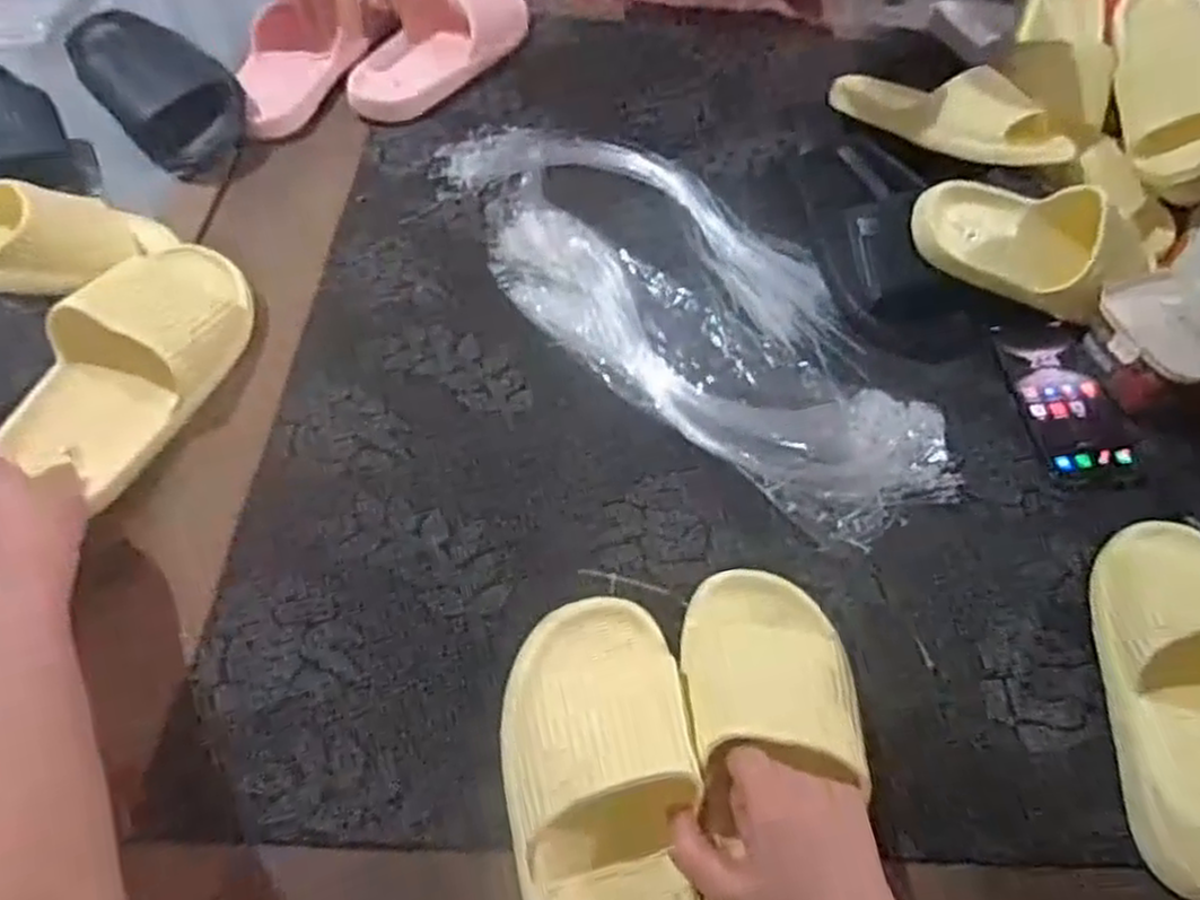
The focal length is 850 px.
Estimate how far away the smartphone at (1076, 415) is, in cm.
69.0
